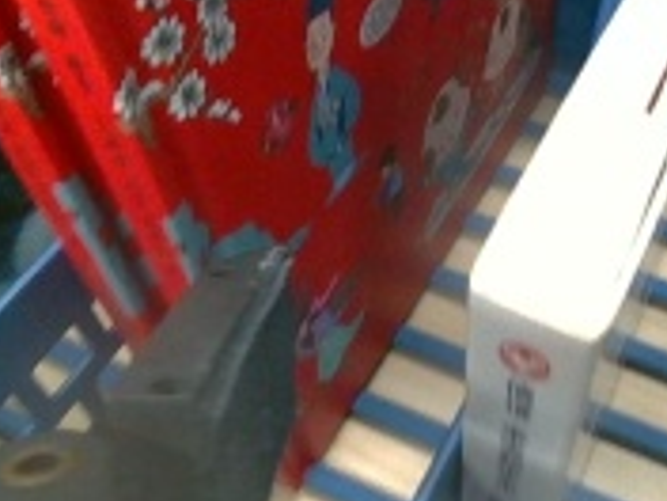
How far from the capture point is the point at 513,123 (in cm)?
27.4

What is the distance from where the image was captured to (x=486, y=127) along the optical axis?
24.8 centimetres

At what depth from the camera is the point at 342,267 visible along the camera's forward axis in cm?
19.0

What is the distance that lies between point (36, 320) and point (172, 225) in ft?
0.150

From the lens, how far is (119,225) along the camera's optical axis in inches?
5.80

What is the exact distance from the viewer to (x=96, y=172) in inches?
5.43

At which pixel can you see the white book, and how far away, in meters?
(604, 222), 0.092 meters

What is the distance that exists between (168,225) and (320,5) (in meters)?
0.048

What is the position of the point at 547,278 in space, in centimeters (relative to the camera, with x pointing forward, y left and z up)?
(8.8, -2.4, -0.3)

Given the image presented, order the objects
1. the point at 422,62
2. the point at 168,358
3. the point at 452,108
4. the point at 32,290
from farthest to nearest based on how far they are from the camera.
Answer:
the point at 452,108 → the point at 422,62 → the point at 32,290 → the point at 168,358

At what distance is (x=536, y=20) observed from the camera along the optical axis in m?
0.259

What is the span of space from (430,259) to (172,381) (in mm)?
173

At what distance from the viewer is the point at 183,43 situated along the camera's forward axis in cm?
11.9

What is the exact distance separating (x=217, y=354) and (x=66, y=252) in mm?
91

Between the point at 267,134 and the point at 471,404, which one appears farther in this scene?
the point at 267,134

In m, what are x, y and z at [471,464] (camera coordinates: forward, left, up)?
(0.126, -0.022, -0.033)

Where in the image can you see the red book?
(320, 28)

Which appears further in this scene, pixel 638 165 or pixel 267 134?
pixel 267 134

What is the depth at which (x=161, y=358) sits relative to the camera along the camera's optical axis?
79mm
